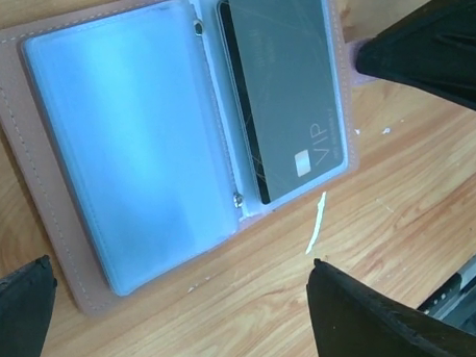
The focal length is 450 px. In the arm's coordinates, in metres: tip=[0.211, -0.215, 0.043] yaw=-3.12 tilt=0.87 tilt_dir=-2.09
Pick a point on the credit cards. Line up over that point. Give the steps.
Credit cards: pixel (282, 82)
Going straight down, the gripper lands at: (142, 251)
Gap right in the picture ~ 0.064 m
Gap up in the picture ~ 0.067 m
Picture right, in the arm's axes = (cos(yaw), sin(yaw)) = (cos(-3.12), sin(-3.12)) = (-1.000, -0.022)
Picture up, in the arm's axes = (-sin(yaw), cos(yaw)) = (0.022, -1.000)
Move = gap right * picture right + gap up * picture up = 0.064 * (-1.000, -0.022) + 0.067 * (0.022, -1.000) = (-0.063, -0.068) m
Target = tip + move = (0.211, -0.215) + (-0.063, -0.068) = (0.148, -0.283) m
Length of the move = sqrt((-0.063)**2 + (-0.068)**2) = 0.093 m
Already lined up (within 0.02 m)? 0.093 >= 0.02, so no
